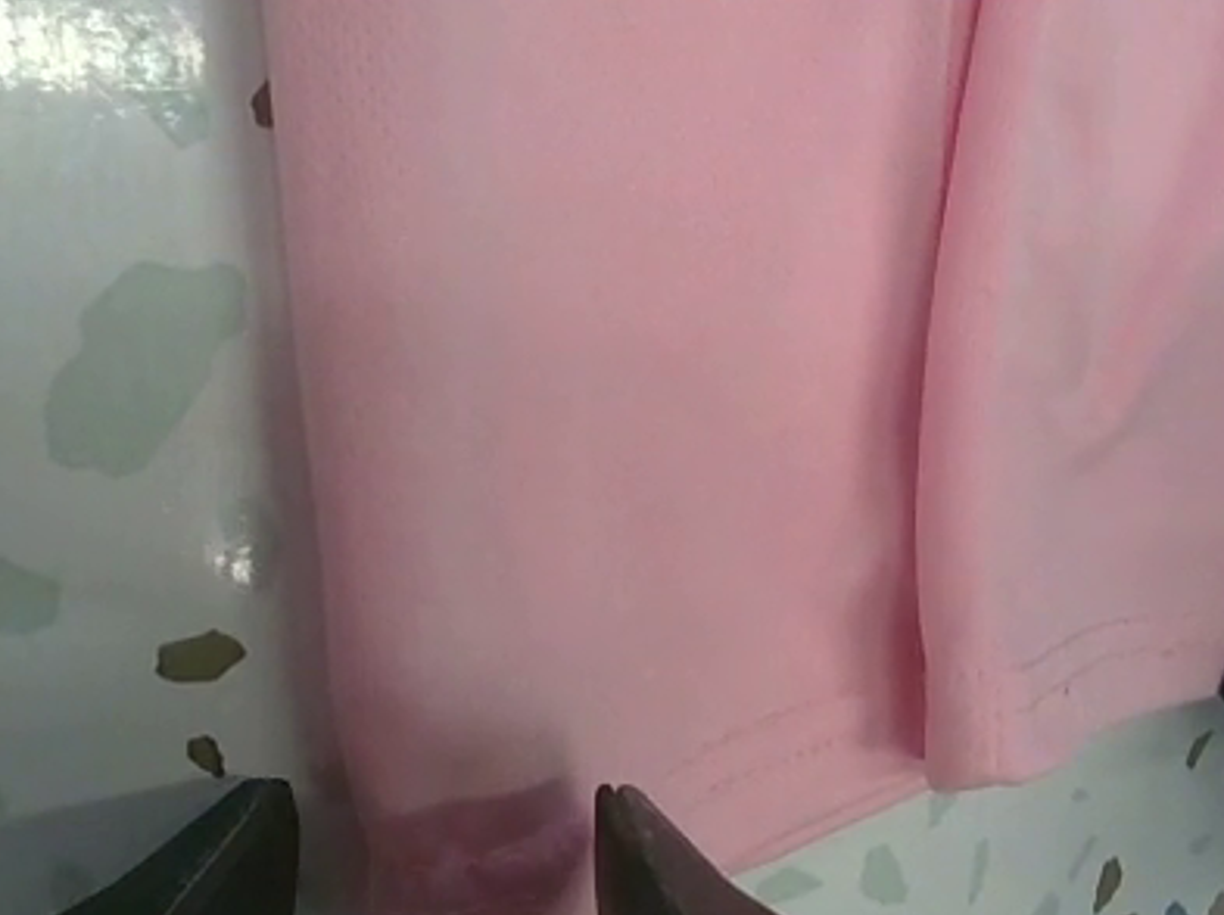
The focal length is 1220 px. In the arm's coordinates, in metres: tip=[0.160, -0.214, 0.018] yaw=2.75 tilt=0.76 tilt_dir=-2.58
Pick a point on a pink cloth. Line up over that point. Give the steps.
Pink cloth: at (814, 250)
Spot straight below the gripper: (435, 808)
Gap right in the image ~ 0.063 m
Gap up in the image ~ 0.068 m
Image right, in the arm's axes = (cos(yaw), sin(yaw)) = (cos(2.75), sin(2.75)) = (-0.924, 0.382)
Image up, in the arm's axes = (-sin(yaw), cos(yaw)) = (-0.382, -0.924)
Move = gap right * image right + gap up * image up = 0.063 * (-0.924, 0.382) + 0.068 * (-0.382, -0.924) = (-0.084, -0.039) m
Target = tip + move = (0.160, -0.214) + (-0.084, -0.039) = (0.076, -0.253) m
Distance to move = sqrt((-0.084)**2 + (-0.039)**2) = 0.093 m
Already lined up (within 0.02 m)? 0.093 >= 0.02, so no
